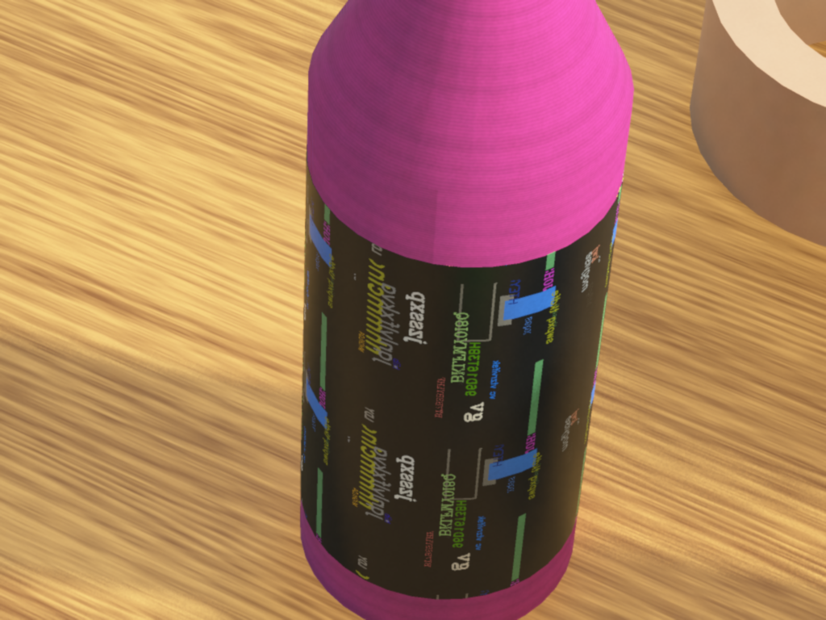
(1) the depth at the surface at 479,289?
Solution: approx. 22.1 inches
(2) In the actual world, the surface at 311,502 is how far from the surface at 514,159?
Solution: approx. 5.3 inches
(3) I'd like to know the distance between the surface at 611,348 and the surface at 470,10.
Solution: approx. 8.0 inches
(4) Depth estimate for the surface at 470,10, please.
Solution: approx. 20.9 inches
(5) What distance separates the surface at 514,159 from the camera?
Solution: approx. 21.3 inches
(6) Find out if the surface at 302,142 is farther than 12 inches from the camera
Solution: yes
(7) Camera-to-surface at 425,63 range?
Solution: approx. 21.1 inches
